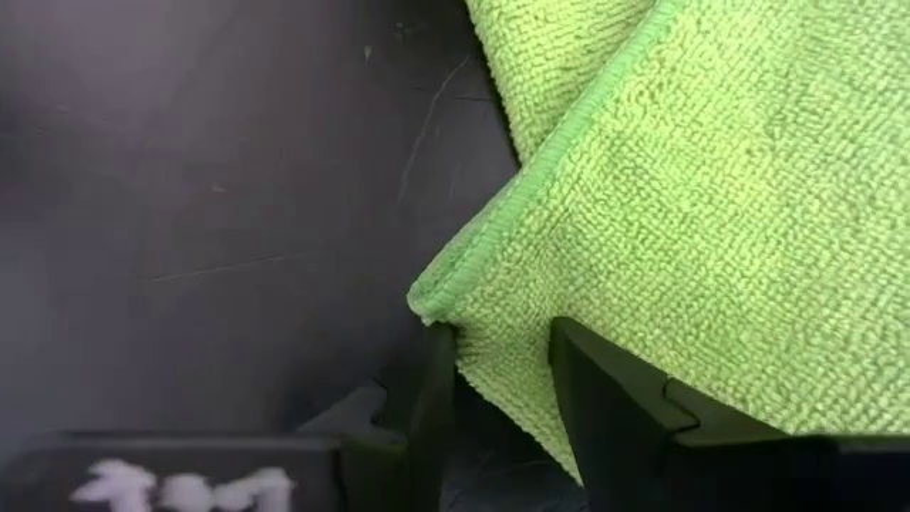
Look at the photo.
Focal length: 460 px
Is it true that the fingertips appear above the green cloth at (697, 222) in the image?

no

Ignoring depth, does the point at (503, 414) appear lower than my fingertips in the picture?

yes

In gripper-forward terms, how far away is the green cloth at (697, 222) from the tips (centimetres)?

1.2

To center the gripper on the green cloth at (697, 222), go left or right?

right

